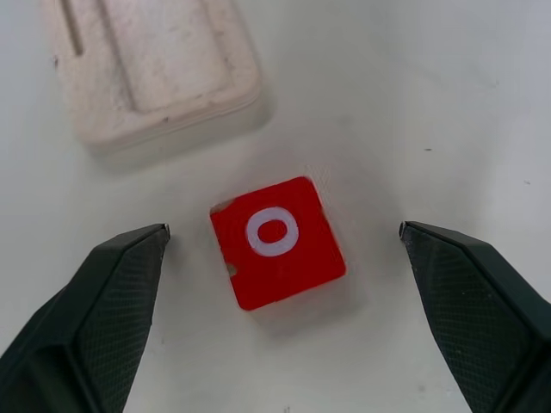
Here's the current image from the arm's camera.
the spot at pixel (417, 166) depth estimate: 4.4 inches
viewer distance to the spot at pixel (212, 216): 4.1 inches
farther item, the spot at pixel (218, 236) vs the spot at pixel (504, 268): the spot at pixel (218, 236)
